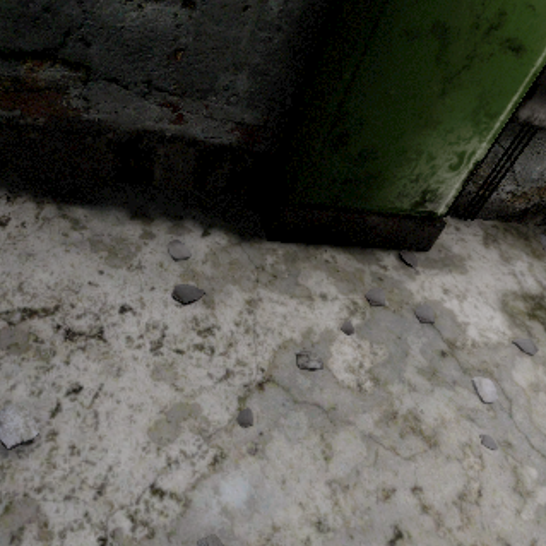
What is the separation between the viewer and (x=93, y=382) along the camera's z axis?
9.04 feet

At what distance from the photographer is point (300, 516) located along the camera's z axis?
2571 mm

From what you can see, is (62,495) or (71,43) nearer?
(62,495)

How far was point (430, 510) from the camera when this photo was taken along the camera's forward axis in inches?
110

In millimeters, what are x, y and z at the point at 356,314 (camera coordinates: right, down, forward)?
(576, 284, 3669)

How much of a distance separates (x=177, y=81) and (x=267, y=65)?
57 centimetres

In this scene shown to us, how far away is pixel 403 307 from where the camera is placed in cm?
386

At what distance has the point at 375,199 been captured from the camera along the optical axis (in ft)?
12.8

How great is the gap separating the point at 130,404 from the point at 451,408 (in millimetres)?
1914

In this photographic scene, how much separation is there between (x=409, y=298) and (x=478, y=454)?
1222mm

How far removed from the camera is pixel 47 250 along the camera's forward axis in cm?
326

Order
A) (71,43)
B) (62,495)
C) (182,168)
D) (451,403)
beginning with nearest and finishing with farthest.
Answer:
1. (62,495)
2. (71,43)
3. (451,403)
4. (182,168)

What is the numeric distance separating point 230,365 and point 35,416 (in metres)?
1.00

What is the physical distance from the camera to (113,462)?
8.22 feet

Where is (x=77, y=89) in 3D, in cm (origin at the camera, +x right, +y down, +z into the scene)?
(-113, -106, 333)

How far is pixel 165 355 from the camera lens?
9.82ft

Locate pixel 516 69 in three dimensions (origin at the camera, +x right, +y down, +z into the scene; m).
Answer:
(1.52, -1.26, 3.34)

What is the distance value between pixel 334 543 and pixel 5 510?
142 cm

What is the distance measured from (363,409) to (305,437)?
17.1 inches

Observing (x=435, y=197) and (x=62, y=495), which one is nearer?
(x=62, y=495)

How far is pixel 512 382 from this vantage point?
3.66 m

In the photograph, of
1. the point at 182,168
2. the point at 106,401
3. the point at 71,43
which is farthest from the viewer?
the point at 182,168
